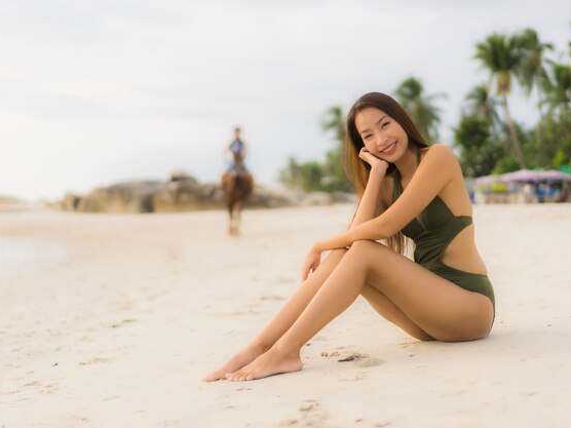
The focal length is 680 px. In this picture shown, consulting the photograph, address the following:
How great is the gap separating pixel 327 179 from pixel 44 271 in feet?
183

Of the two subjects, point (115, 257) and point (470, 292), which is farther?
point (115, 257)

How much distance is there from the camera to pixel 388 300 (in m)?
3.32

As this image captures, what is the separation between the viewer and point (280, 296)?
609 cm

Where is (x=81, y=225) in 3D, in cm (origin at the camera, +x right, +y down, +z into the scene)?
(-600, 33, 1983)

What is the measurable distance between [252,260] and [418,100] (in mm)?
43230

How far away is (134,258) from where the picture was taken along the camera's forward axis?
11541 mm

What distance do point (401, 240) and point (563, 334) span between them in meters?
0.90

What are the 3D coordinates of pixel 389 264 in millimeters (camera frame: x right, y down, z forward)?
(476, 230, 3101)

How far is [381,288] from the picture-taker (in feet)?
10.6

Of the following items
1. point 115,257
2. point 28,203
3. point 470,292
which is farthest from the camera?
point 28,203

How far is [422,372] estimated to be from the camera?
2786 mm

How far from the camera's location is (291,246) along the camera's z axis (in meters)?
11.0

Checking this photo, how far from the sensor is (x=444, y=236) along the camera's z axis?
3280mm

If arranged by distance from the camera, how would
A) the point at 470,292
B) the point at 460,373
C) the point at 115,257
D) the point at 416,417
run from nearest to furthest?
the point at 416,417 < the point at 460,373 < the point at 470,292 < the point at 115,257

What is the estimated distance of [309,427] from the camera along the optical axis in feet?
7.46

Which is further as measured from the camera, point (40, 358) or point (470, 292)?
point (40, 358)

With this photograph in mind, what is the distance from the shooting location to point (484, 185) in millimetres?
35916

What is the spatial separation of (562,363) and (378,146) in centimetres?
135

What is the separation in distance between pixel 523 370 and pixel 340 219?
14495mm

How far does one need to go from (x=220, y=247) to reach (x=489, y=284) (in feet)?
30.1

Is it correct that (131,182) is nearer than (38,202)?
Yes

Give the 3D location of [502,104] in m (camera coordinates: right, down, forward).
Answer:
(13.36, -6.76, 41.91)
